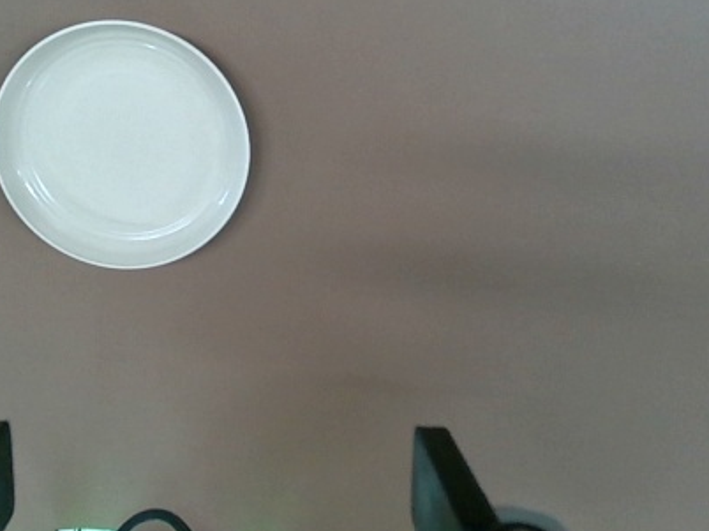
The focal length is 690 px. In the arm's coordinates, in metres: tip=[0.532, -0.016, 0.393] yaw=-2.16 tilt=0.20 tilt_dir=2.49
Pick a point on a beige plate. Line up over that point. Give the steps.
Beige plate: at (120, 145)
Going straight down, the gripper lands at: (249, 115)
Gap right in the image ≈ -0.104 m
Gap up in the image ≈ -0.023 m
Image right, in the arm's axes = (cos(yaw), sin(yaw)) = (cos(-2.16), sin(-2.16)) = (-0.556, -0.831)
Image up, in the arm's axes = (-sin(yaw), cos(yaw)) = (0.831, -0.556)
Move = gap right × image right + gap up × image up = -0.104 × (-0.556, -0.831) + (-0.023) × (0.831, -0.556) = (0.039, 0.099) m
Goal = tip + move = (0.532, -0.016) + (0.039, 0.099) = (0.571, 0.083) m
Distance to move = √(0.039² + 0.099²) = 0.106 m
Lined up before the move (within 0.02 m)? 0.106 ≥ 0.02, so no
